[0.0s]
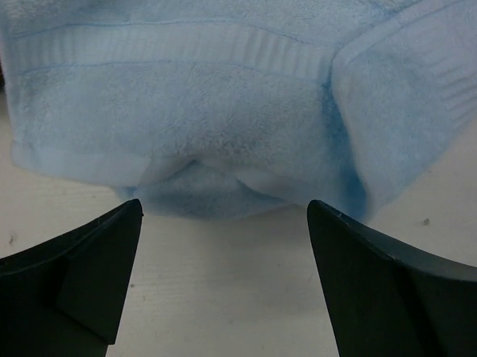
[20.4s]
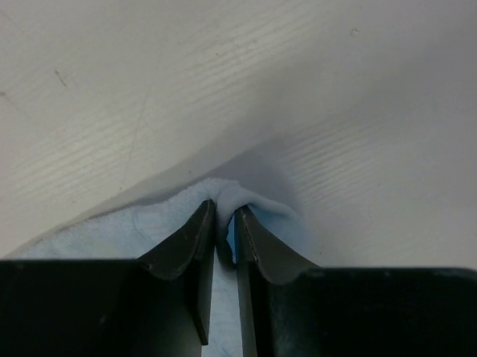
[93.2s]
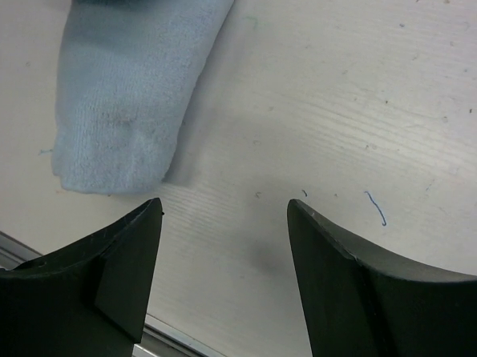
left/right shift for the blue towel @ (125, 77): 5.6 cm to the left
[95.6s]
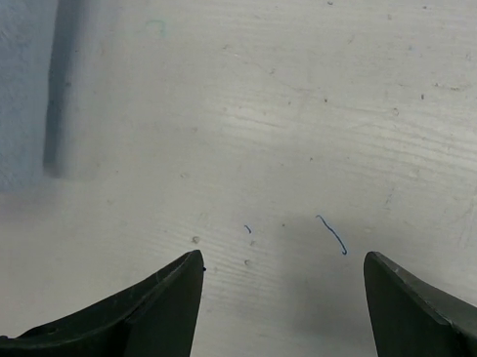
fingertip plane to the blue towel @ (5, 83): 8.9 cm
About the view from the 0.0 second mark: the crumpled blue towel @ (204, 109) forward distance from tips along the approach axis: 4.1 cm
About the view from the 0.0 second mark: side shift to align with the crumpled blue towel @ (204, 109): 1.0 cm to the left
